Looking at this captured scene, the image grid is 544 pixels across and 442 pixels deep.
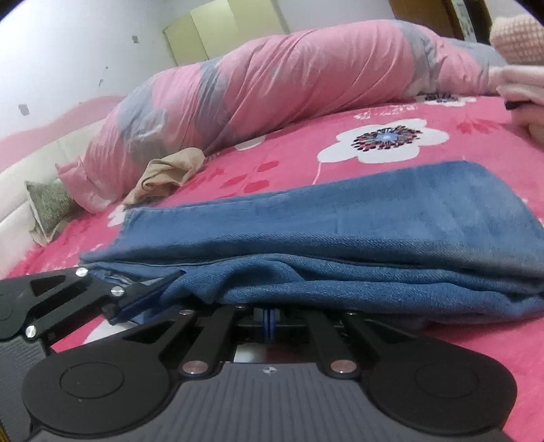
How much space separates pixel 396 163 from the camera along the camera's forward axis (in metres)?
0.30

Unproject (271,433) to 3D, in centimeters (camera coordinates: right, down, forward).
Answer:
(0.0, 3.7, 3.7)

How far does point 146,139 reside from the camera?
62.0 centimetres

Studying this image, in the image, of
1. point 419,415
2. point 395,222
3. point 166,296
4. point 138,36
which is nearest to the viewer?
point 419,415

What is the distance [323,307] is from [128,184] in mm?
804

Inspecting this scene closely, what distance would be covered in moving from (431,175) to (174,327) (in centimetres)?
21.5

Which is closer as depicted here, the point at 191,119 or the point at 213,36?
the point at 191,119

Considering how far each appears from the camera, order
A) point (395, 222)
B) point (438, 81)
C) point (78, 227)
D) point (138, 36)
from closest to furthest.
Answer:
point (395, 222)
point (438, 81)
point (78, 227)
point (138, 36)

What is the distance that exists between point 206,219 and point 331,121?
1.524 feet

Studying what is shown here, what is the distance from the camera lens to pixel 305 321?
88 mm

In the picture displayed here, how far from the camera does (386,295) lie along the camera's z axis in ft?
0.33

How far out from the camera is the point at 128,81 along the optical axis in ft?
4.50

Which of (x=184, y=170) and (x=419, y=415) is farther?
(x=184, y=170)

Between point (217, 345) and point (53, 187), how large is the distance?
1.09 m

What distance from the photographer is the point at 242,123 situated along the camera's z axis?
0.65 m

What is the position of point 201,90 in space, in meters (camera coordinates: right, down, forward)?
(-0.184, -0.386, 0.589)

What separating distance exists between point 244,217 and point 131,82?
72.78 inches

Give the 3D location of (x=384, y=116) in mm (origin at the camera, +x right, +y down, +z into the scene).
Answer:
(270, -276, 509)

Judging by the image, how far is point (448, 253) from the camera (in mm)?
105

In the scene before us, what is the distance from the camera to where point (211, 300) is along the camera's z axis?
112mm

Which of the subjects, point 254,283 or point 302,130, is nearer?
point 254,283

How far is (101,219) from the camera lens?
2.093ft

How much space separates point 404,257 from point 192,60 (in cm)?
242.8
